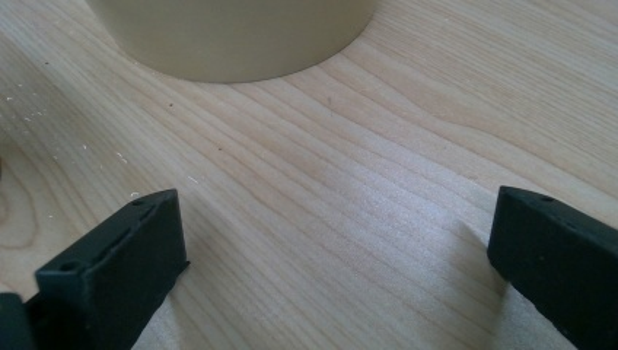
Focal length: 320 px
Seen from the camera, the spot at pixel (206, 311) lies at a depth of 8.8 cm.
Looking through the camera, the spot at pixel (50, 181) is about 10.7 cm away.
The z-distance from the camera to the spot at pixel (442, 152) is 11.2 cm.
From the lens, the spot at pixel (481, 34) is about 14.0 cm away.
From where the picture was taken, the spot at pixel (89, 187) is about 10.6 cm away.
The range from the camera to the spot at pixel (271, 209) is 10.2 cm.
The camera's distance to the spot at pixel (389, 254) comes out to 9.6 cm.
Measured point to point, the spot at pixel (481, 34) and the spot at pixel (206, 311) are 15.4 cm apart.
